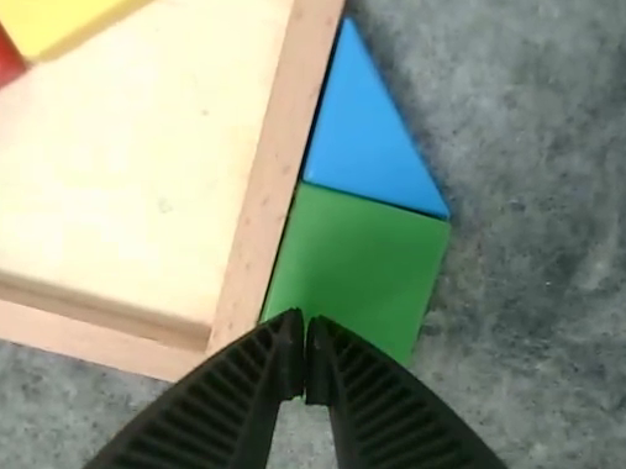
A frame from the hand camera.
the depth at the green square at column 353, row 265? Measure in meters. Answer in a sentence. Measured from the camera, the green square at column 353, row 265 is 0.125 m away.
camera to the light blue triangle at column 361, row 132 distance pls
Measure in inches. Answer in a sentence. The light blue triangle at column 361, row 132 is at a depth of 4.7 in.
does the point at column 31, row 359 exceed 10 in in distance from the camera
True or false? False
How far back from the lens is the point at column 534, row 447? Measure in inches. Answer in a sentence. The depth of the point at column 534, row 447 is 5.5 in.
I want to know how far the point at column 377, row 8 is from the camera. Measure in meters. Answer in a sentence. The point at column 377, row 8 has a depth from the camera of 0.123 m.
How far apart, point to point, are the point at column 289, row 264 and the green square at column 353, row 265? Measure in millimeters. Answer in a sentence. Taking depth into account, the point at column 289, row 264 and the green square at column 353, row 265 are 14 mm apart.
